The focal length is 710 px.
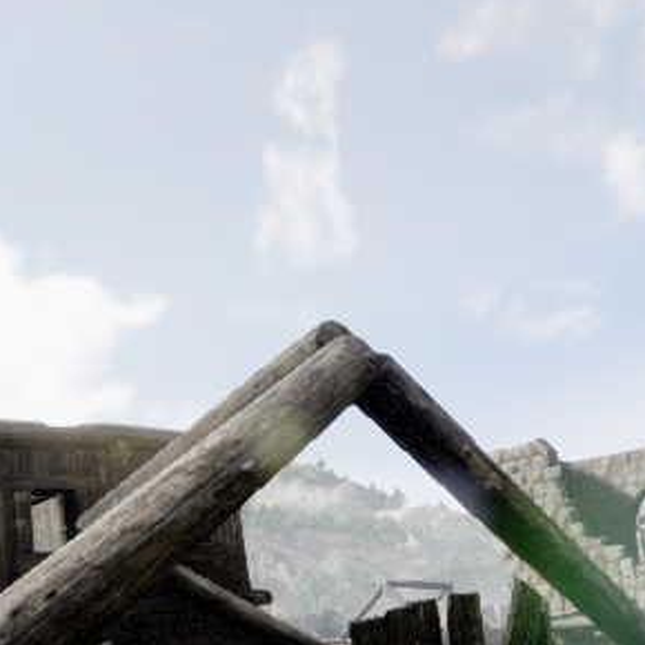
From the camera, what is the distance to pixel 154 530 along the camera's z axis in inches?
132

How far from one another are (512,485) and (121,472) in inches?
304

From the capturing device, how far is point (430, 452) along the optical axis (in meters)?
5.39

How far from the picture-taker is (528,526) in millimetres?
5727

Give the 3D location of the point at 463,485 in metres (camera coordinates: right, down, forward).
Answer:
(1.15, 1.34, 5.53)

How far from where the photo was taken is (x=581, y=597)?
20.1 feet

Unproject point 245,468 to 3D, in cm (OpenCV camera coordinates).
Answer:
(-42, 83, 389)

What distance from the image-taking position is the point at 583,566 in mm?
6017

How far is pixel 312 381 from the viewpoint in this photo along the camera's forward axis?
15.2 ft

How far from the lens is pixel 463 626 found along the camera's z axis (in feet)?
12.7

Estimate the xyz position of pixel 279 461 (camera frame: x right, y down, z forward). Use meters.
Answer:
(-0.25, 0.84, 4.09)

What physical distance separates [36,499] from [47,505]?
1.16 ft

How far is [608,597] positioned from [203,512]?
14.6 ft

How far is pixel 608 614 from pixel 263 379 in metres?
3.92

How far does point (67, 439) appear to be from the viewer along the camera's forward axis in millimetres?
11151

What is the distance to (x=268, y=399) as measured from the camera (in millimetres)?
4414
